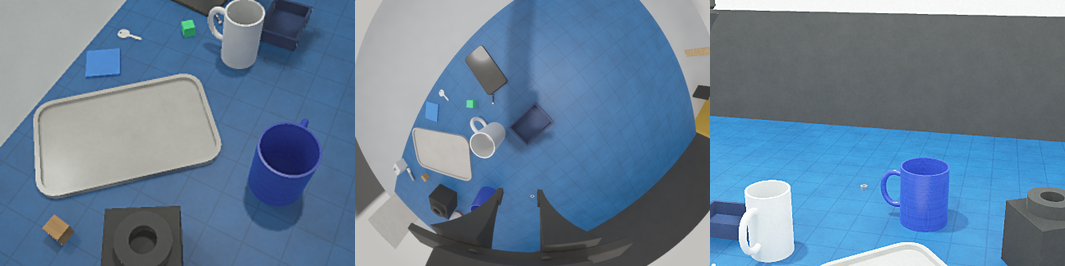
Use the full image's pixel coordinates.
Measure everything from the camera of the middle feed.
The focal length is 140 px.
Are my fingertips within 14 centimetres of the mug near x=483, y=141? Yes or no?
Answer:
No.
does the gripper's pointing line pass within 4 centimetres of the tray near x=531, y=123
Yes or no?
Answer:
Yes.
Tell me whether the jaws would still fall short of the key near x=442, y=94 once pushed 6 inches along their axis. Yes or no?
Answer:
Yes.
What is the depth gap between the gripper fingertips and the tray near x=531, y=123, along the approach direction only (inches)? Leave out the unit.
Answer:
11.2
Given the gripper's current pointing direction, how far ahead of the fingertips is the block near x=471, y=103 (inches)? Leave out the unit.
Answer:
10.9
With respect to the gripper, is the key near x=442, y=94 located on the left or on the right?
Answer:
left
